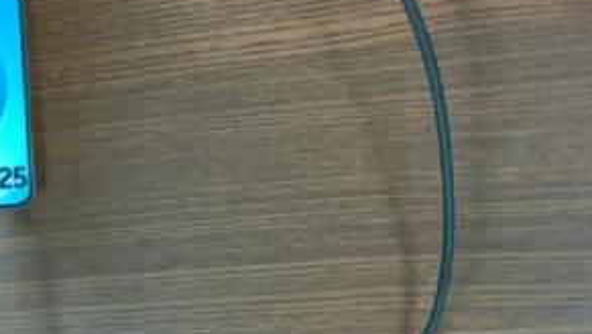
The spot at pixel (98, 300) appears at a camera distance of 27.4 cm.
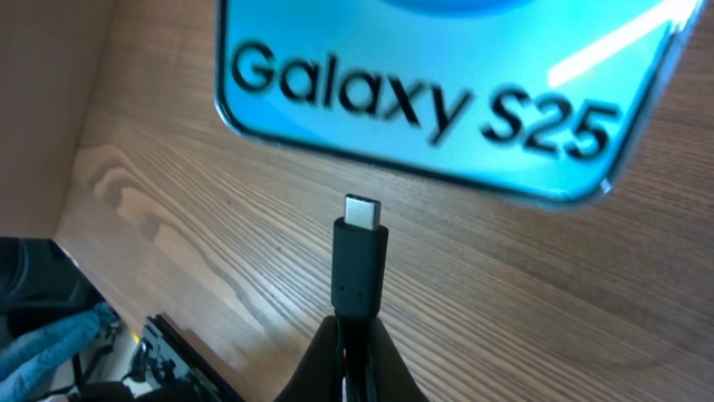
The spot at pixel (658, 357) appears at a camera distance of 23.3 cm.
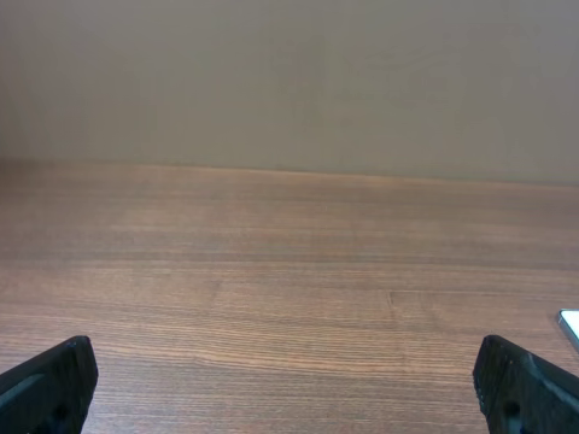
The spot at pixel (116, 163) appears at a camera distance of 64.4 cm.
